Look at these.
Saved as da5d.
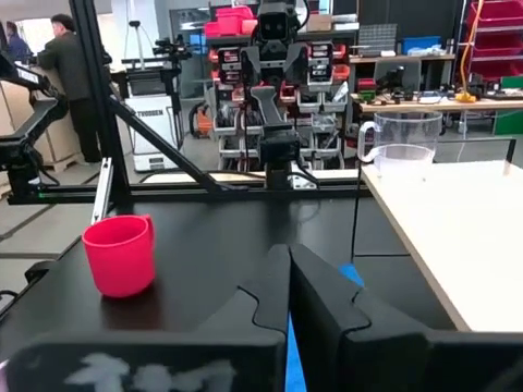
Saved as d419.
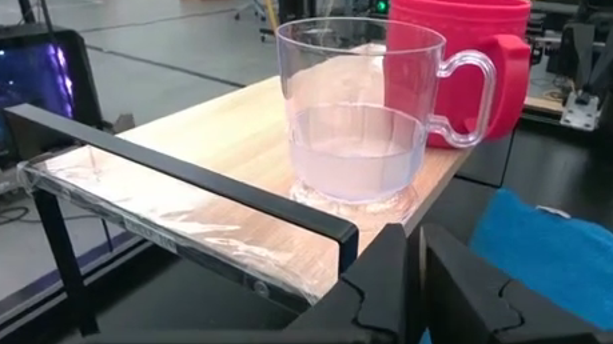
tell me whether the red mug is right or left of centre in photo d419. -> Right
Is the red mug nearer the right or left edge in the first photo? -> Left
